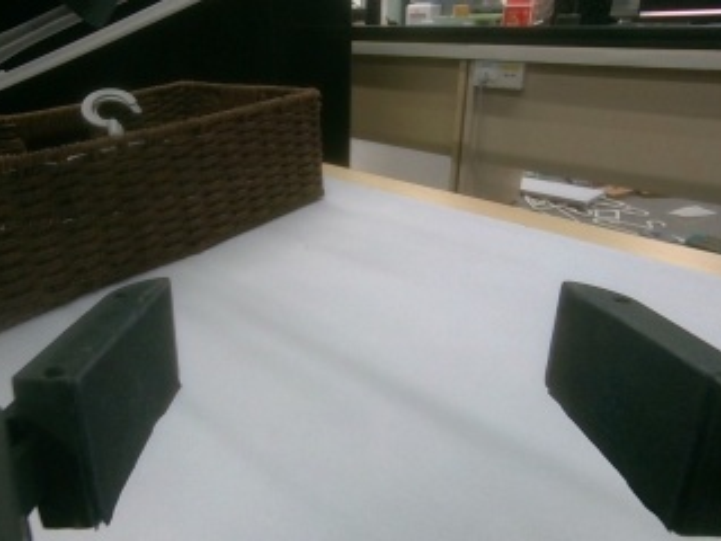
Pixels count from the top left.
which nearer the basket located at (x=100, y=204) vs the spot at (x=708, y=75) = basket located at (x=100, y=204)
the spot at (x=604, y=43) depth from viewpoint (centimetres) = 146.3
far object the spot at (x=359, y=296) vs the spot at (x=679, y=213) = spot at (x=679, y=213)
